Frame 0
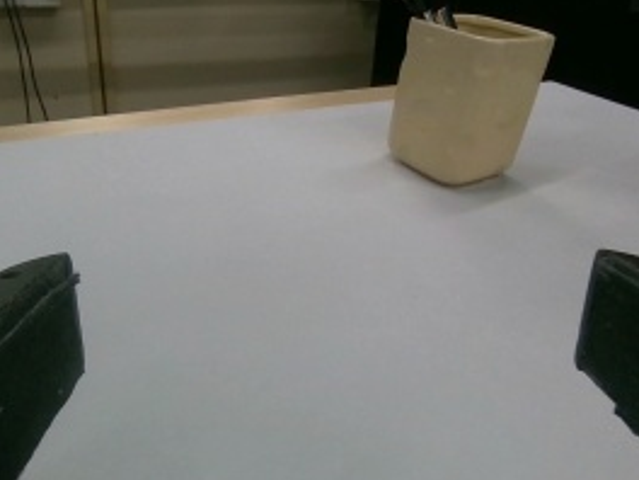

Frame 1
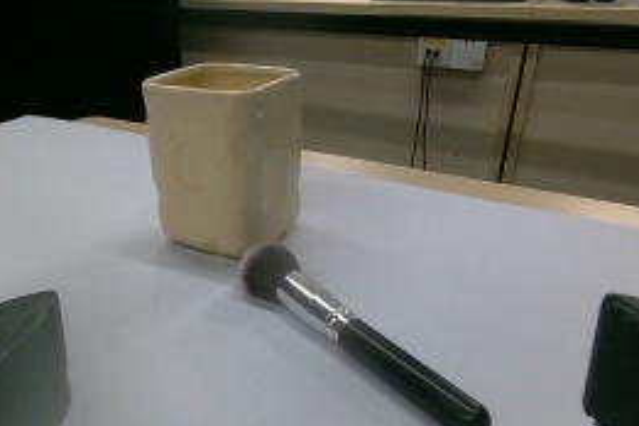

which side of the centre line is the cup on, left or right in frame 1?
Left.
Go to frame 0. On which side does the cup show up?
Right.
